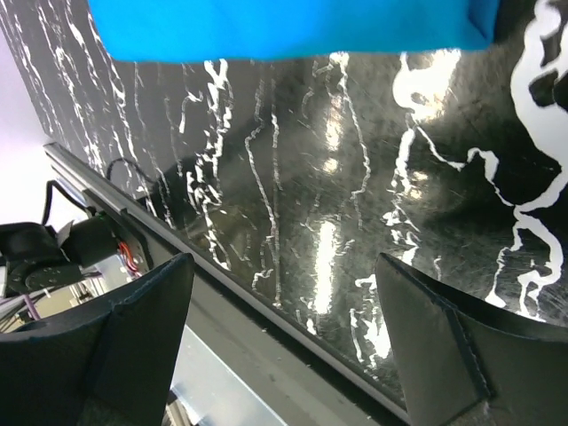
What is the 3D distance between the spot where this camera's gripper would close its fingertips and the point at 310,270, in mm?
76

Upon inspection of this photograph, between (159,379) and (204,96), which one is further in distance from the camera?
(204,96)

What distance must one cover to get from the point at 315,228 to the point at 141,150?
0.715 feet

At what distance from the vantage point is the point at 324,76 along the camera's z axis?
0.154 metres

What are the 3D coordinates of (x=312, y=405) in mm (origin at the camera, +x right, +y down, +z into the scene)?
(21, 160, 294)

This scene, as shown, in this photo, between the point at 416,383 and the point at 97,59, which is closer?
the point at 416,383

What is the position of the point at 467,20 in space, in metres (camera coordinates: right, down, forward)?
(0.053, -0.057, 0.100)

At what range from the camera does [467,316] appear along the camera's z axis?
8.1 centimetres

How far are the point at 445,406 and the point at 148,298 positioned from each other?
0.278 feet

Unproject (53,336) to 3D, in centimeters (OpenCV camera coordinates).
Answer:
(-4.4, 2.3, 6.5)

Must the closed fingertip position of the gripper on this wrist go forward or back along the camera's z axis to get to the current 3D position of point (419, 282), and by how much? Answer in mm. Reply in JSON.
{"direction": "back", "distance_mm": 42}

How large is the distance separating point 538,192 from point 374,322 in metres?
0.114

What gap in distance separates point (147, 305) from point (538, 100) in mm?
131

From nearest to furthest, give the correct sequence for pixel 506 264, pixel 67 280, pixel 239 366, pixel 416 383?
1. pixel 416 383
2. pixel 506 264
3. pixel 239 366
4. pixel 67 280

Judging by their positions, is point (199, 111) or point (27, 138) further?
point (27, 138)

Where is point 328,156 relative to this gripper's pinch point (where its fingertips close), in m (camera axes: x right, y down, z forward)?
(0.022, -0.049, 0.022)

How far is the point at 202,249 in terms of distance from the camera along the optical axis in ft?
1.079

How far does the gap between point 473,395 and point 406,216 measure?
0.091 m

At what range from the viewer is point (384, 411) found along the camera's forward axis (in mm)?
235

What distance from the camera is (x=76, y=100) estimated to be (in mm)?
412

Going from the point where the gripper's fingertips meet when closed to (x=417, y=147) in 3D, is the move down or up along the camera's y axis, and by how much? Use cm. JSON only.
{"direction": "up", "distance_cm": 4.7}

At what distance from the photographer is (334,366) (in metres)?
0.258

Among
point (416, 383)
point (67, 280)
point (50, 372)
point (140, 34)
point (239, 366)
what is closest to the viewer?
point (50, 372)

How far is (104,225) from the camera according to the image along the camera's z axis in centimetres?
47.9

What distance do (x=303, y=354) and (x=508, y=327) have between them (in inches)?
8.94

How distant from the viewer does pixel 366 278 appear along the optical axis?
7.42 inches

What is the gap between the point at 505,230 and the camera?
0.414 feet
